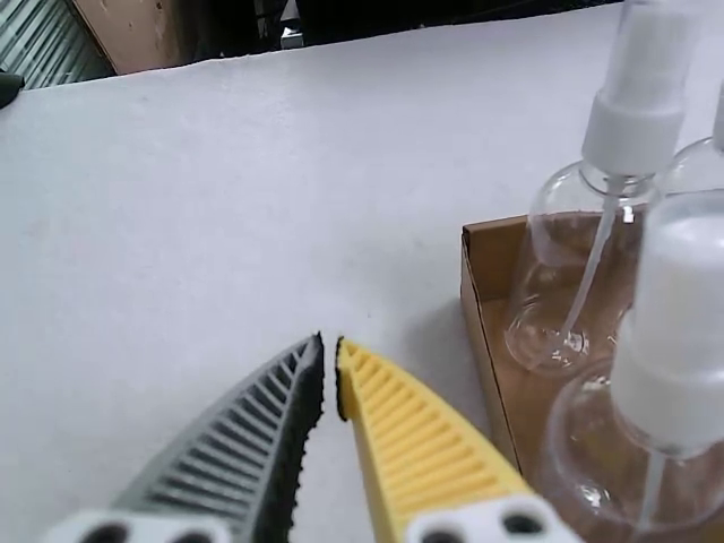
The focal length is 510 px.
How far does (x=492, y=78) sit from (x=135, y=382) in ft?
1.00

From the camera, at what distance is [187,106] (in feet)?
1.30

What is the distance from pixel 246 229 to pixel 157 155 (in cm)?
11.0

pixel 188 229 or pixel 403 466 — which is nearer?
pixel 403 466

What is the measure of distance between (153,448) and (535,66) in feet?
1.14

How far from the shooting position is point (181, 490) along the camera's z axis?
3.38 inches

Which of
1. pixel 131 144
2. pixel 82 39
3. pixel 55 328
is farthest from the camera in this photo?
pixel 82 39

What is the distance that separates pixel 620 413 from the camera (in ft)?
0.36

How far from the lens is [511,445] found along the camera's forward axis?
162 mm

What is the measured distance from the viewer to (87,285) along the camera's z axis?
0.29 meters

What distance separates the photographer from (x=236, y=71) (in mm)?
420

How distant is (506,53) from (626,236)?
0.920 feet

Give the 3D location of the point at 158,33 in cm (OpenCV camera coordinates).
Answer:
(-40.4, -48.2, 102.8)

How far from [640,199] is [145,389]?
220mm

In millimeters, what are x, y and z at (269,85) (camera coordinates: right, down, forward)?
(-71, -147, 400)

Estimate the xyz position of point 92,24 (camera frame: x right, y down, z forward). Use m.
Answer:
(-0.447, -0.415, 0.851)

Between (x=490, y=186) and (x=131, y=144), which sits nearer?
(x=490, y=186)

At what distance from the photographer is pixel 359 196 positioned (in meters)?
0.31

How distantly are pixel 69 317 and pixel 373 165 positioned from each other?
0.20 meters

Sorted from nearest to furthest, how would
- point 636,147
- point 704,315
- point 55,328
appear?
point 704,315 < point 636,147 < point 55,328

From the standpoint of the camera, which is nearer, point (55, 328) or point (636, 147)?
point (636, 147)

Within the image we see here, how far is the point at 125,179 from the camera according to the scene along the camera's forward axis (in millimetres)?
348

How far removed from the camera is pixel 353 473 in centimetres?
20.8
